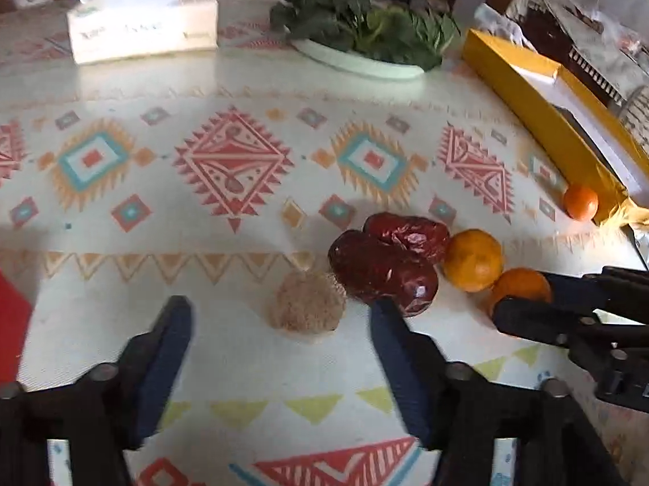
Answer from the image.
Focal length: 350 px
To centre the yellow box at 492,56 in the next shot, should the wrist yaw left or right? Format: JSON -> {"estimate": "right"}
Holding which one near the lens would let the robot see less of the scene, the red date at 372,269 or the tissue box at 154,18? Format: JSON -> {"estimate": "the tissue box"}
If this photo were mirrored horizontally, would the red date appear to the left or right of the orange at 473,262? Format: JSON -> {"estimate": "right"}
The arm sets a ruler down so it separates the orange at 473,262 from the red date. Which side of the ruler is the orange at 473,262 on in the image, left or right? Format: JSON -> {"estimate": "right"}
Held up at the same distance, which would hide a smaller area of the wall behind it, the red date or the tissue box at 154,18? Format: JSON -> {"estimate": "the red date"}
